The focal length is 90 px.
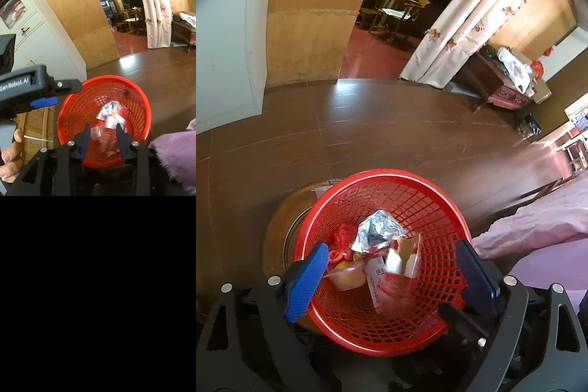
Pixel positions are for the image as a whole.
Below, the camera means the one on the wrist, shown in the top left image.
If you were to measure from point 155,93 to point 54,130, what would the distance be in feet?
3.49

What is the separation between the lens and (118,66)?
1128 mm

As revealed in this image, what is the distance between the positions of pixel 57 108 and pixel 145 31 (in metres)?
2.67

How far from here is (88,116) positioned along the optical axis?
0.929 ft

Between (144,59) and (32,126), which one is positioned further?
(144,59)

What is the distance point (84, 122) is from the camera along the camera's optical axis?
27.1 centimetres

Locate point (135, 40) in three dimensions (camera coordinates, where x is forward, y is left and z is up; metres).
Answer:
(1.573, -0.752, 1.218)

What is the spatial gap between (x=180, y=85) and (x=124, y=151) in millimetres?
990

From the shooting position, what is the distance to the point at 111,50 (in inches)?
47.51

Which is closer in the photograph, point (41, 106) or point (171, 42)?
point (41, 106)

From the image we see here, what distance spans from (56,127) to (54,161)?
93.2 centimetres

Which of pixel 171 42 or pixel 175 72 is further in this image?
pixel 171 42

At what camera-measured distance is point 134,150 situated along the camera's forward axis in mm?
69

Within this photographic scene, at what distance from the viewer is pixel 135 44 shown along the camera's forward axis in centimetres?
148.9

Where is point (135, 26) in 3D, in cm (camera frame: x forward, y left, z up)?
(187.0, -99.6, 201.5)

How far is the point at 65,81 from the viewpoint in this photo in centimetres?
9.5

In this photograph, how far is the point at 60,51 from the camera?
2.445ft
